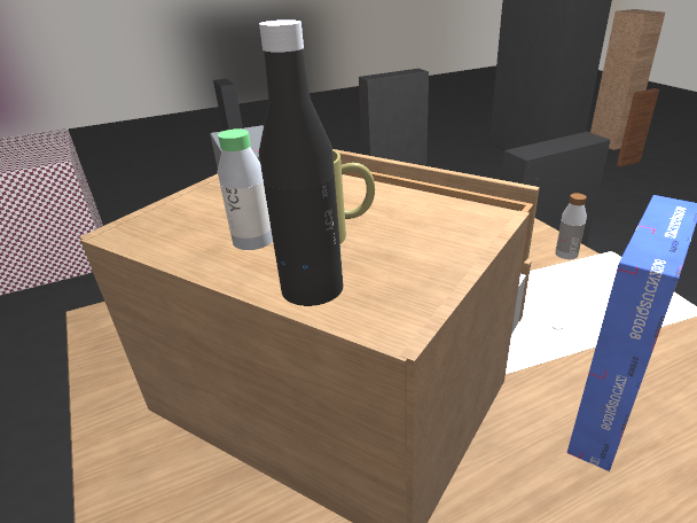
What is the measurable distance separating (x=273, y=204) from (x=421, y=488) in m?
0.322

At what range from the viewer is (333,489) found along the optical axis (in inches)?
22.47

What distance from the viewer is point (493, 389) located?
0.703 m

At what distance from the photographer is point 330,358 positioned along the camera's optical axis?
45.7 centimetres

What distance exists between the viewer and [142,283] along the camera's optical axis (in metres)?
0.584

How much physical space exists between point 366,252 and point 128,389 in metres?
0.479

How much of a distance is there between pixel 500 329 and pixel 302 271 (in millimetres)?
308

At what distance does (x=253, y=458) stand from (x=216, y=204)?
327mm

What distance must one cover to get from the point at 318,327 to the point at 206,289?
13.5cm

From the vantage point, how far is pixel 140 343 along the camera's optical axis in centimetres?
66.5

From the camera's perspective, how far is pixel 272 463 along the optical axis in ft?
2.049

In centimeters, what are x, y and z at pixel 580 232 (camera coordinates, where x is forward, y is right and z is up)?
(101.2, 46.9, 5.9)

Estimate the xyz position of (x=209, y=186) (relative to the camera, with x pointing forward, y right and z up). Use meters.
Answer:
(0.737, -0.193, 0.104)

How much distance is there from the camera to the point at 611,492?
0.588 meters

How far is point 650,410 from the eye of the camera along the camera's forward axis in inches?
27.19

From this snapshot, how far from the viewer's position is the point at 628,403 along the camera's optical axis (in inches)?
21.74

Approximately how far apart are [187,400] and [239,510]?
154 mm

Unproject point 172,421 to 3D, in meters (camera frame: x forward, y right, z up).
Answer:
(0.733, -0.248, -0.226)
